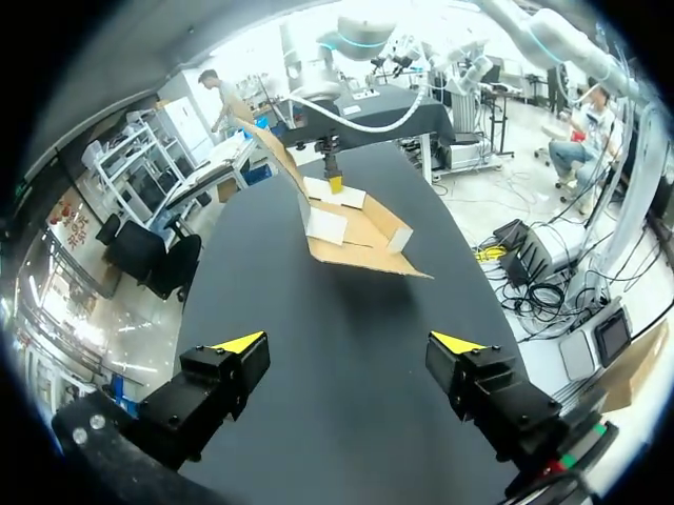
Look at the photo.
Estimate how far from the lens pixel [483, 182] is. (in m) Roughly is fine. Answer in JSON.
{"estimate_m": 1.54}

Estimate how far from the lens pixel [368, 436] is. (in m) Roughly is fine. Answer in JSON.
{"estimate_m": 0.23}

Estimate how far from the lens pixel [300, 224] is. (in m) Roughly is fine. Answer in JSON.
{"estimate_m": 0.55}

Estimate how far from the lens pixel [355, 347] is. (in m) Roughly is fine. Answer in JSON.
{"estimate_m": 0.32}

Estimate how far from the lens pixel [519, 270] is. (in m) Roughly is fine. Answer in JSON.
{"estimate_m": 0.91}

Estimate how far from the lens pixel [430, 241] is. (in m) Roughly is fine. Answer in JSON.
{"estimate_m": 0.41}

